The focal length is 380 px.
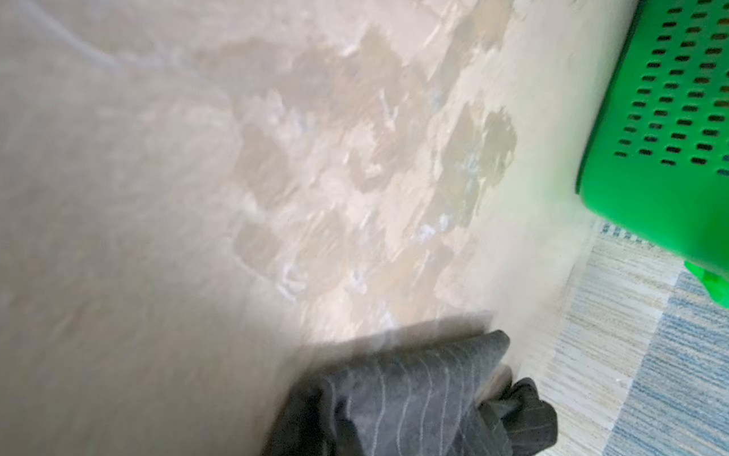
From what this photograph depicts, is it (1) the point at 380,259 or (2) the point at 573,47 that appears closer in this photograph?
(1) the point at 380,259

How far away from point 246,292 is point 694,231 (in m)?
0.27

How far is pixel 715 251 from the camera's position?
0.23 metres

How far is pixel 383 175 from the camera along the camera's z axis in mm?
88

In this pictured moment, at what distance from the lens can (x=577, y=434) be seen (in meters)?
0.61

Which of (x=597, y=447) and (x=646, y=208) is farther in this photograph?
(x=597, y=447)

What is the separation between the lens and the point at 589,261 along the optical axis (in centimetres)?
59.1

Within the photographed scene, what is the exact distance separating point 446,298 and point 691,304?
1.807 ft

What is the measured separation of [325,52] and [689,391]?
675 millimetres

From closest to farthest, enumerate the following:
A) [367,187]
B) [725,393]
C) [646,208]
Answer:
1. [367,187]
2. [646,208]
3. [725,393]

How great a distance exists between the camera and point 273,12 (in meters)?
0.05

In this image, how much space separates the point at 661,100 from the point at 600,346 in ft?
1.47

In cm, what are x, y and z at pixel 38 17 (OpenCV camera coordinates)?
(-3.1, -1.9, 3.4)

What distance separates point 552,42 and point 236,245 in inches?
5.71

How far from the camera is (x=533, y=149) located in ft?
0.57

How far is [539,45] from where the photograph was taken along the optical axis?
14.0cm

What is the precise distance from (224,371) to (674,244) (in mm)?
280

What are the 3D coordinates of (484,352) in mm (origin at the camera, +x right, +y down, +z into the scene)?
(53, 52, 176)

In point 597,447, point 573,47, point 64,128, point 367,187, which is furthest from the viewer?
point 597,447

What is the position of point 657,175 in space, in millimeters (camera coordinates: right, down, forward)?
(171, -29, 239)

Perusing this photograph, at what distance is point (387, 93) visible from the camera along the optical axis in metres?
0.08

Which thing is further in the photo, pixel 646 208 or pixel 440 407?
pixel 646 208

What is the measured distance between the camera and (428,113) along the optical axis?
0.10 meters
